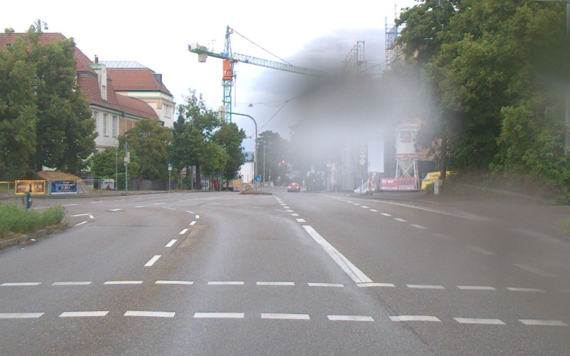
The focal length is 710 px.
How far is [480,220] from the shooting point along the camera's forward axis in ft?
78.1

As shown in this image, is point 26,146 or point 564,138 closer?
point 564,138

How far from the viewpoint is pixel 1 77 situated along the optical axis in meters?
50.3

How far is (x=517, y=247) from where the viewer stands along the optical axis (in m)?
15.8

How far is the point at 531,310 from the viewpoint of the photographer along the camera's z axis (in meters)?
8.09

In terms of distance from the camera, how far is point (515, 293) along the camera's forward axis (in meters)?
9.44

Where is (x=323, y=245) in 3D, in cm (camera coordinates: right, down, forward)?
(81, 136, 1497)

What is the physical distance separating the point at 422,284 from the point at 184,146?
68950mm

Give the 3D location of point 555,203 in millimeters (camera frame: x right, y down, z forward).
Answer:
(12756, 1138, 33607)

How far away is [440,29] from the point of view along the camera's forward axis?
1754 inches

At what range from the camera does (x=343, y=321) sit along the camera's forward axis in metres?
7.37

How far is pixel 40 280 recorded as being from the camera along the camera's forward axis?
10021 mm

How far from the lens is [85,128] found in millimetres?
59003

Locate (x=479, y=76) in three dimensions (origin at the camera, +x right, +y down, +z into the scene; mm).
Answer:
(10350, -5118, 37773)

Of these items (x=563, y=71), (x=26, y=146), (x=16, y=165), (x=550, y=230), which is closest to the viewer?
(x=550, y=230)

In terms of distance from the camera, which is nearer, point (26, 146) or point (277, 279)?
point (277, 279)

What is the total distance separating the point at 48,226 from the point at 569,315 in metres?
13.3

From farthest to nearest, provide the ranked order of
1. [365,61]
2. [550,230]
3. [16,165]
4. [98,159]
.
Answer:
[365,61] → [98,159] → [16,165] → [550,230]

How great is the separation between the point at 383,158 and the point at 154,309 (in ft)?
214

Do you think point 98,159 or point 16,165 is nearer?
point 16,165

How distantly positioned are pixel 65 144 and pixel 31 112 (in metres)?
8.73

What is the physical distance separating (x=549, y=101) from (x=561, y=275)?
2660 cm

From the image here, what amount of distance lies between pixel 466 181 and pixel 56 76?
1323 inches
